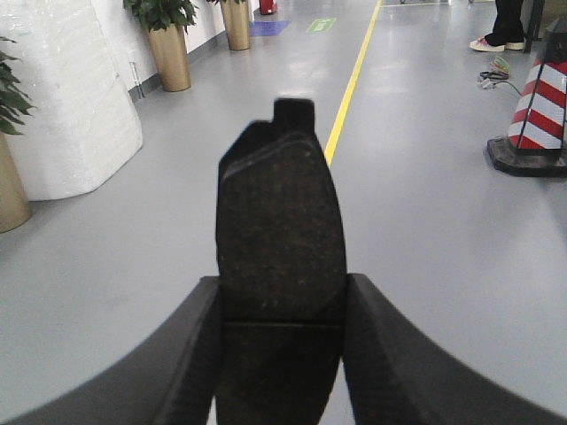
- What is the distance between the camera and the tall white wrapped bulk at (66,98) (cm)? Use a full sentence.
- The range from the camera to the tall white wrapped bulk at (66,98) is 215.5 cm.
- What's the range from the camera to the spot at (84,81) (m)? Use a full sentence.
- From where the picture was taken, the spot at (84,81) is about 2.278 m away.
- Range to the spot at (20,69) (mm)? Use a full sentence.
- Along the camera's viewing axis, the spot at (20,69) is 1950 mm out.
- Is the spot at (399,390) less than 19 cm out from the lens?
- Yes.
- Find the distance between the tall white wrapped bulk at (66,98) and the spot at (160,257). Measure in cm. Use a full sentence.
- The distance of the tall white wrapped bulk at (66,98) from the spot at (160,257) is about 96.8 cm.
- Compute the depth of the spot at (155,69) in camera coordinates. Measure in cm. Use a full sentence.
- The estimated depth of the spot at (155,69) from the camera is 386.5 cm.
